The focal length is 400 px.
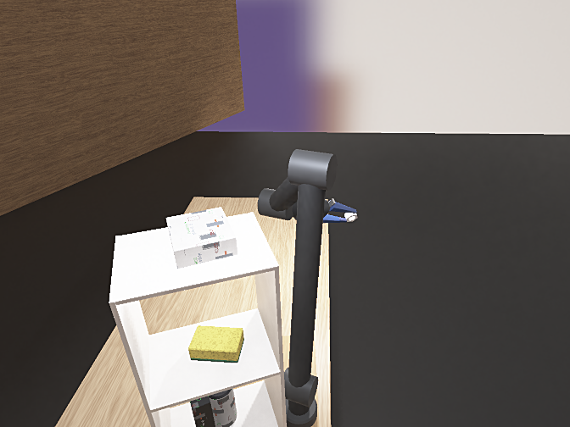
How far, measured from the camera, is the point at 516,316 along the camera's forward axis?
227.2cm

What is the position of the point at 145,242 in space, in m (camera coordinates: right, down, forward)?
(-0.250, 0.054, 0.728)

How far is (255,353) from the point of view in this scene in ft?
2.71

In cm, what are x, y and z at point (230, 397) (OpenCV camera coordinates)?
(-12.5, 42.5, 92.1)

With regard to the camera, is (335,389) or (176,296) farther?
(335,389)

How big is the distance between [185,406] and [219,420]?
0.12 m

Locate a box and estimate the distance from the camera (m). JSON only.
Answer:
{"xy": [201, 237], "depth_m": 0.670}

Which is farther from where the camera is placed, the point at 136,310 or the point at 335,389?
the point at 335,389

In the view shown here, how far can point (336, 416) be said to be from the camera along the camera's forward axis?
1.80 m

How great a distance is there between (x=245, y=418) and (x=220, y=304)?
0.43 meters

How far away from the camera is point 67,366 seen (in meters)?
2.10

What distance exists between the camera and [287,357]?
1140 millimetres

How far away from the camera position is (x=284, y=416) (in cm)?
85.9

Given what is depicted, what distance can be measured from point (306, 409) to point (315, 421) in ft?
0.15

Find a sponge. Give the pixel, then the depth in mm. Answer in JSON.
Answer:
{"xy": [216, 344], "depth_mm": 807}

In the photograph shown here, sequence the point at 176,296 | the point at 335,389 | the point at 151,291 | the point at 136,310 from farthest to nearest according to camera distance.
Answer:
the point at 335,389, the point at 176,296, the point at 136,310, the point at 151,291

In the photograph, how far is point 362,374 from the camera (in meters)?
1.98

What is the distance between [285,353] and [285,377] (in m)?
0.23

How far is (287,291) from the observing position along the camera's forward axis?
1384 millimetres
